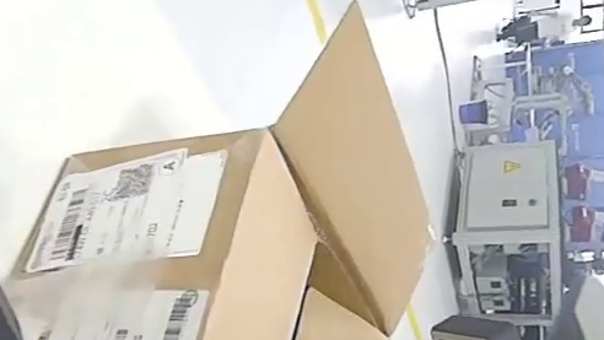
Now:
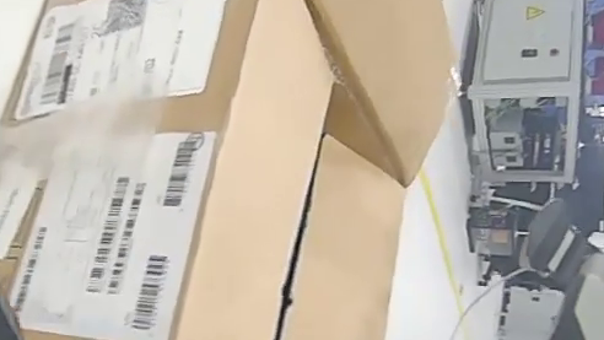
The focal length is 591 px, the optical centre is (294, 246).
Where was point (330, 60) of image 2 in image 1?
[314, 223]
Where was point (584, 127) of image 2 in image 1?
[568, 271]
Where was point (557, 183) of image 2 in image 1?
[546, 326]
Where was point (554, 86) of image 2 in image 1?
[535, 233]
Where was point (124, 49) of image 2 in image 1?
[130, 214]
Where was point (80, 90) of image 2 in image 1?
[88, 248]
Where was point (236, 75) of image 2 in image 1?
[228, 241]
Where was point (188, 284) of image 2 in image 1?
out of view
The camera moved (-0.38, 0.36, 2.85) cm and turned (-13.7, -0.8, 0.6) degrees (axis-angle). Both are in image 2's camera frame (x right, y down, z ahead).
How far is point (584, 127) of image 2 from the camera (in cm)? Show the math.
In image 1: (568, 271)
Lens distortion: small
Without the rotation = (568, 271) rotated by (13.7, 0.8, -0.6) degrees = (583, 125)
Shift in y = 125 − 127 = -2 px, too small to triangulate
Estimated depth ≈ 501.1 cm
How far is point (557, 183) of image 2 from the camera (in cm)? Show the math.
In image 1: (546, 326)
Lens distortion: small
Without the rotation = (546, 326) rotated by (13.7, 0.8, -0.6) degrees = (555, 181)
Shift in x = 555 − 557 = -2 px, too small to triangulate
Estimated depth ≈ 508.9 cm
